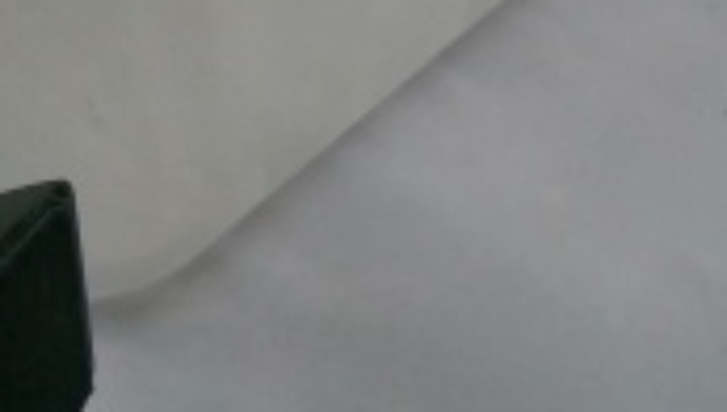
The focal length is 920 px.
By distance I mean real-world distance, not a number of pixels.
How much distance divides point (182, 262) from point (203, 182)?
1.6 cm

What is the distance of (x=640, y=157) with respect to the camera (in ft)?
0.537

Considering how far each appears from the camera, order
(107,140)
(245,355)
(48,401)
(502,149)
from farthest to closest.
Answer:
(502,149), (245,355), (107,140), (48,401)

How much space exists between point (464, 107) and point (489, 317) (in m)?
0.045

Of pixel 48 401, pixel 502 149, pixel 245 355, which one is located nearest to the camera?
pixel 48 401

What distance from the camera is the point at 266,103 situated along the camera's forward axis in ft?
0.450

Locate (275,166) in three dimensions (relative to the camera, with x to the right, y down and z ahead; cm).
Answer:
(-1.4, -0.7, 15.1)

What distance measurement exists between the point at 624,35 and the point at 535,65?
2.2 centimetres

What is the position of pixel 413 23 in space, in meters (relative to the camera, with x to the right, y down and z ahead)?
(0.009, -0.033, 0.160)

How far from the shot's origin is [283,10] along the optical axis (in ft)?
0.413

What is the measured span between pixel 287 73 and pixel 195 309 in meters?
0.039

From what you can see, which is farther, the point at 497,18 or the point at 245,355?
the point at 497,18

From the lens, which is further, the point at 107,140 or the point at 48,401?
the point at 107,140

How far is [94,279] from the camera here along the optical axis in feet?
0.443

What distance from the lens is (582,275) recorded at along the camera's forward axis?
148 millimetres

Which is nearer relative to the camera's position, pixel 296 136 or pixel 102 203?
pixel 102 203

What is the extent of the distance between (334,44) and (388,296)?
40 millimetres

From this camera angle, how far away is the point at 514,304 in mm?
144

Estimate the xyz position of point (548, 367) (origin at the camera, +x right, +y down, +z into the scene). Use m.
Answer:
(0.028, 0.024, 0.138)

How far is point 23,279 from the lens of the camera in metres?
0.076

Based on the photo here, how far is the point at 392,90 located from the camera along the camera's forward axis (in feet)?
0.557

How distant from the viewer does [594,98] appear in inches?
6.79
